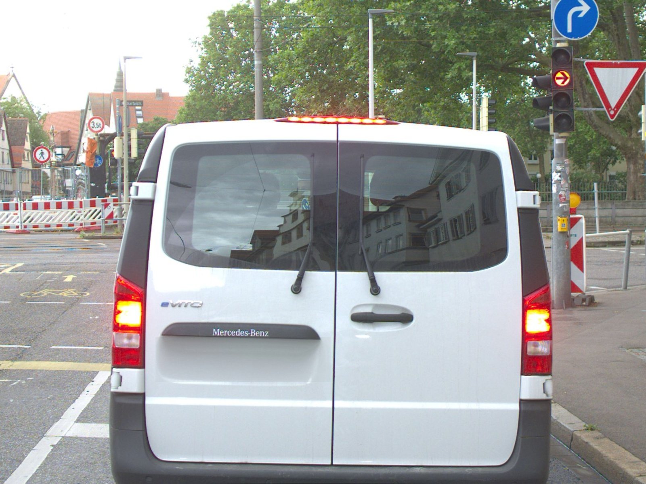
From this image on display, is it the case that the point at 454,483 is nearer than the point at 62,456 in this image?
Yes

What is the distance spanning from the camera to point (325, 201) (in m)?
5.51

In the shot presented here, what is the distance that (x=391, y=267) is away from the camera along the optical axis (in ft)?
17.8

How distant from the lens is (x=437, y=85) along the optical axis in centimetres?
4934

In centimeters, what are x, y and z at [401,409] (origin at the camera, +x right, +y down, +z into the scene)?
(31, 66, 548)

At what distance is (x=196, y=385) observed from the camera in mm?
5384

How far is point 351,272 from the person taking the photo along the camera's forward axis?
546cm

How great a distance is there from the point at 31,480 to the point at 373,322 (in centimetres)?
299

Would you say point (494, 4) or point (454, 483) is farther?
point (494, 4)

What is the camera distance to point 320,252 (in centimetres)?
540

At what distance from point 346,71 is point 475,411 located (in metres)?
42.9

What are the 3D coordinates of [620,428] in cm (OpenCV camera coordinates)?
(192, 120, 896)

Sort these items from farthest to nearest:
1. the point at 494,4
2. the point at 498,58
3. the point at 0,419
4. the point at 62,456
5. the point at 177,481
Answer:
the point at 498,58 → the point at 494,4 → the point at 0,419 → the point at 62,456 → the point at 177,481

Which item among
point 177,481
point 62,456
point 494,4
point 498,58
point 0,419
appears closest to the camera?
point 177,481

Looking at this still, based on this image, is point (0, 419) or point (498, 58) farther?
point (498, 58)

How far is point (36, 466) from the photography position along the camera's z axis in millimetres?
7915

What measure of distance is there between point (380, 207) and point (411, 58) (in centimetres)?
3941

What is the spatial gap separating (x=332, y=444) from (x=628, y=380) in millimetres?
6216

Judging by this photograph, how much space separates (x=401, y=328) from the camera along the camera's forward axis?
543cm

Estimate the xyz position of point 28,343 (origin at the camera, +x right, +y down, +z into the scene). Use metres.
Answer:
(-2.91, 1.00, 13.66)

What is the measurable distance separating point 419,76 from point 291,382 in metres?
44.9

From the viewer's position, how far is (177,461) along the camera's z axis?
548 cm

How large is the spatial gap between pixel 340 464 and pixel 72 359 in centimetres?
755
